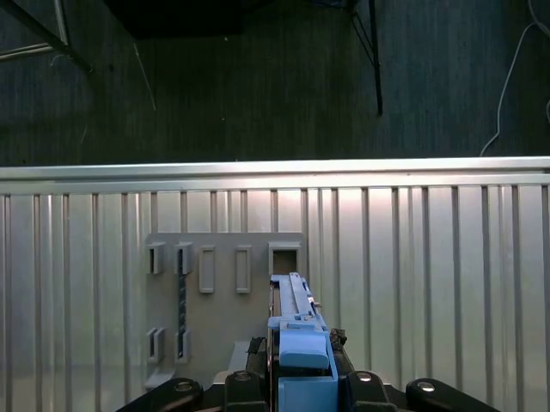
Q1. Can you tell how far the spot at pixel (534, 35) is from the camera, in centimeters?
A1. It's 129.6 cm away.

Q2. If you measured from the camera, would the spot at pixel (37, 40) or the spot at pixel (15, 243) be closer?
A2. The spot at pixel (15, 243), I think.

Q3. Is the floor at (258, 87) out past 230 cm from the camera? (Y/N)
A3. N.

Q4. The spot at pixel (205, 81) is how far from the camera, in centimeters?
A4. The spot at pixel (205, 81) sits about 128.3 cm away.

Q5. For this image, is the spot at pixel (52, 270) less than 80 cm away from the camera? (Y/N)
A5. Y.

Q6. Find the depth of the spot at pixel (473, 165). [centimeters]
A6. The depth is 44.5 cm.

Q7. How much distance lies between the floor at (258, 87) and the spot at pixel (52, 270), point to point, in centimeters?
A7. About 102.3 cm.

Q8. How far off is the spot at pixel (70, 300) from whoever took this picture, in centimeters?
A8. Roughly 44.6 cm from the viewpoint.

